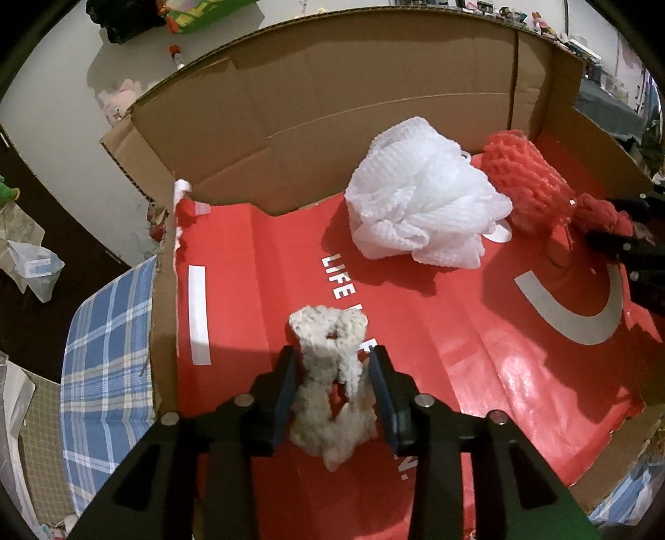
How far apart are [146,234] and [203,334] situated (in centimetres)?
141.5

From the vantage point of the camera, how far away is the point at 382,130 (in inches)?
6.02

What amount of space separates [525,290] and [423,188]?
9.5cm

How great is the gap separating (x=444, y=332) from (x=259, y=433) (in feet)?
0.349

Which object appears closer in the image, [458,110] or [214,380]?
[214,380]

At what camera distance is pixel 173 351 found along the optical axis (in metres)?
0.092

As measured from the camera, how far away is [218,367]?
11.3 cm

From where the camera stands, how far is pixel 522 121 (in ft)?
0.502

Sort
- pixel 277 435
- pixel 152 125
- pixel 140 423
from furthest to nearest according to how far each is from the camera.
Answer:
pixel 140 423 > pixel 152 125 > pixel 277 435

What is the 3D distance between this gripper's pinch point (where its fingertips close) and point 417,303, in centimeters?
5.6

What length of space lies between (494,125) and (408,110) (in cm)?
9.5

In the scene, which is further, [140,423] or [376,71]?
[140,423]

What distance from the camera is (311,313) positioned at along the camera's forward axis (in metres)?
0.124

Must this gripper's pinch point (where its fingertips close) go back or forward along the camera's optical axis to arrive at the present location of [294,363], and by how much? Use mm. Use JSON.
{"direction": "back", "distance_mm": 22}

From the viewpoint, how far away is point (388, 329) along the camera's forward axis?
138mm

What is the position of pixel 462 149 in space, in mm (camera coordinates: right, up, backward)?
(114, 122, -179)

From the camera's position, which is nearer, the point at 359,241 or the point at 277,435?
the point at 277,435

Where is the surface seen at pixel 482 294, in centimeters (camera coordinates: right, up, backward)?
(8.9, -0.4, -13.3)

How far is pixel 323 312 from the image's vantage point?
0.126 metres

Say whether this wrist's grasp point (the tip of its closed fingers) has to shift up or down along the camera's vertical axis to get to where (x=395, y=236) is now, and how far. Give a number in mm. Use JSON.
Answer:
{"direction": "up", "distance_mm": 59}

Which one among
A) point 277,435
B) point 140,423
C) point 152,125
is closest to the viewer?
point 277,435

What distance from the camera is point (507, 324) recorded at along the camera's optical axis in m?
0.121

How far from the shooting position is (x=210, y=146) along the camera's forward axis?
127mm

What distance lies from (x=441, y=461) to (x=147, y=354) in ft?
0.710

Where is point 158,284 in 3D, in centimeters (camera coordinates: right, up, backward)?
(-8.2, 0.2, -10.0)

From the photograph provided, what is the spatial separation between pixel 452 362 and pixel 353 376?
0.180ft

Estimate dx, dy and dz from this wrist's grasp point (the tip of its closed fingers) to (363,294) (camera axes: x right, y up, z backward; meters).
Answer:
(0.018, 0.031, -0.021)
